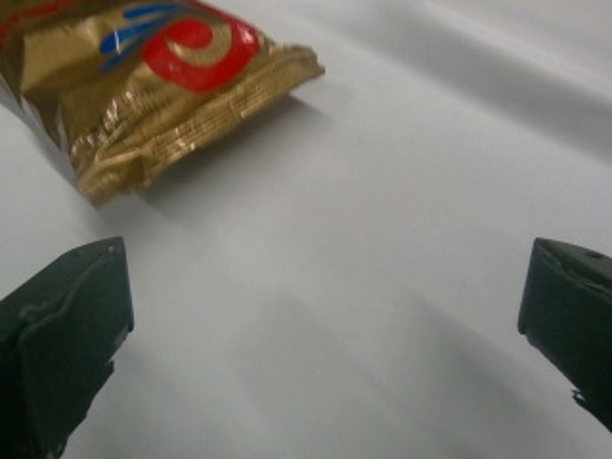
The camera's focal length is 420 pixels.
shallower of pixel 446,29 and pixel 236,408:
pixel 236,408
farthest of pixel 215,331 and pixel 182,217:
pixel 182,217
true distance pixel 194,400 to pixel 182,217:
6.3cm
3D dist pixel 249,240 to pixel 236,408:
5.4cm
estimated depth of pixel 249,240:
14.3cm
depth margin pixel 375,230 over pixel 194,400:
2.6cm
Euclidean pixel 375,230–pixel 215,331:
6.3cm
